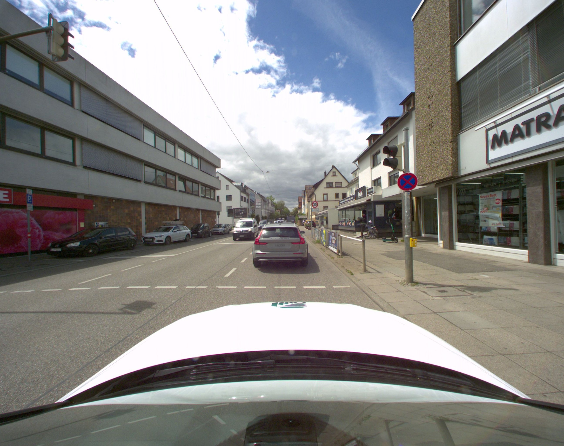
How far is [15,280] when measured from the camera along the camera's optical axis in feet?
20.7

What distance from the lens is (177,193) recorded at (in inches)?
919

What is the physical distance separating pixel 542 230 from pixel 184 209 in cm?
2783

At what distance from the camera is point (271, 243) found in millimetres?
6353

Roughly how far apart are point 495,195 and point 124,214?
74.1 feet

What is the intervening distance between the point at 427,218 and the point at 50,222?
77.5ft

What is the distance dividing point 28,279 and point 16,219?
7.57 metres

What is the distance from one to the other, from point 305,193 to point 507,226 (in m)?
63.6

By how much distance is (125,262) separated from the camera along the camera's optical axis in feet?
29.3

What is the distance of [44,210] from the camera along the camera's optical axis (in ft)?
39.1

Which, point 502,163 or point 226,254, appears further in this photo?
point 226,254

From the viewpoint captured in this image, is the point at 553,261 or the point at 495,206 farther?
the point at 495,206

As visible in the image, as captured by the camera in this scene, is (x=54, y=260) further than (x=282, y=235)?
Yes

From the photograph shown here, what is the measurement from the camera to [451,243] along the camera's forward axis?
8937 mm

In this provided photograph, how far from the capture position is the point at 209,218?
105 feet

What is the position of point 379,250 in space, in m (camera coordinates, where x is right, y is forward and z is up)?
(4.23, 9.53, -1.29)

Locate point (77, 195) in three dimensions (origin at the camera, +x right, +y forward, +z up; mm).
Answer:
(-13471, 13622, 1660)

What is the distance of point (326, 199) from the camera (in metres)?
48.0

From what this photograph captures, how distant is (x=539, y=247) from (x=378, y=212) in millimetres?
9909

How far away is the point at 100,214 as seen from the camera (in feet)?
49.6

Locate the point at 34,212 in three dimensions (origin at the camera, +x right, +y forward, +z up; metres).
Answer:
(-13.69, 11.48, 0.51)

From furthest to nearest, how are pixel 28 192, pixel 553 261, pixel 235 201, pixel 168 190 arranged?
pixel 235 201, pixel 168 190, pixel 28 192, pixel 553 261

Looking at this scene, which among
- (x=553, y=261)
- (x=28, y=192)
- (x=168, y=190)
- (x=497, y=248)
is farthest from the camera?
(x=168, y=190)
